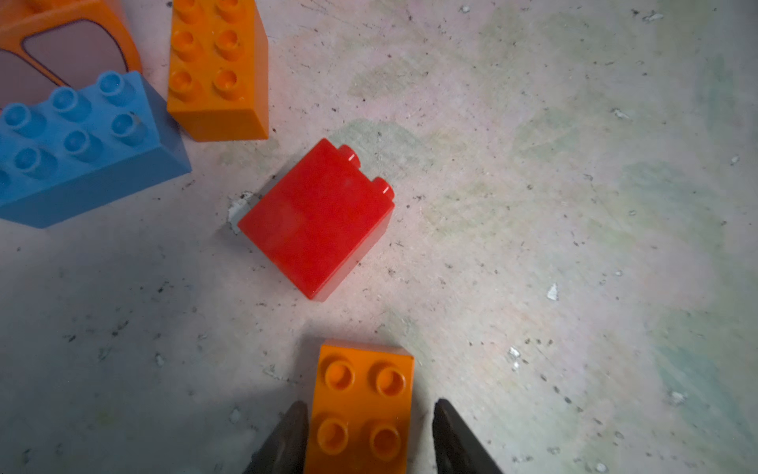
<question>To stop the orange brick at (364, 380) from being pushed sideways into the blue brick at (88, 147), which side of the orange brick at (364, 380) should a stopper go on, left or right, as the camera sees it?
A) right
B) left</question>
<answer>B</answer>
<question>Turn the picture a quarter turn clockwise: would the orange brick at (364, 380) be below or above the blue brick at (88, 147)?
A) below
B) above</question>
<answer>A</answer>
